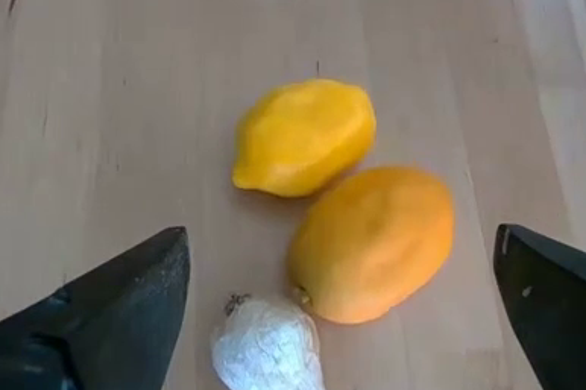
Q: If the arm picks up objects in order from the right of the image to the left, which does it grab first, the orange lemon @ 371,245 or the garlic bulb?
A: The orange lemon.
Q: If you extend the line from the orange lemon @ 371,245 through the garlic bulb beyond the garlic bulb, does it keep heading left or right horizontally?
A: Left.
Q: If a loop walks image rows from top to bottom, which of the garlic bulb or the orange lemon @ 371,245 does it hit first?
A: The orange lemon.
